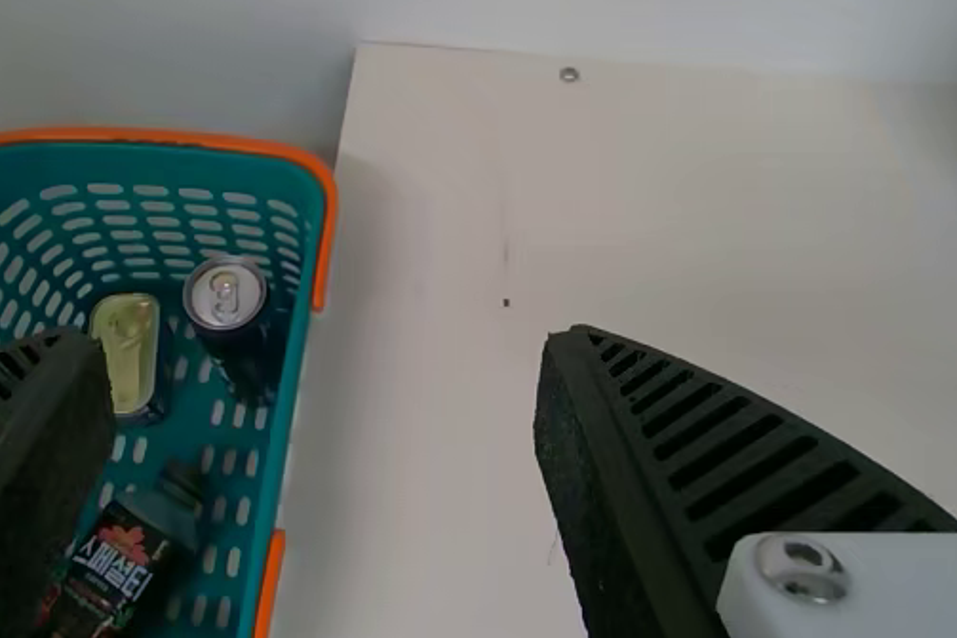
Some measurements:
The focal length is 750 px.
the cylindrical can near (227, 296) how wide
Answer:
Around 4.9cm across.
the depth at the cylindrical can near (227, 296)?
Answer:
The depth is 48.2cm.
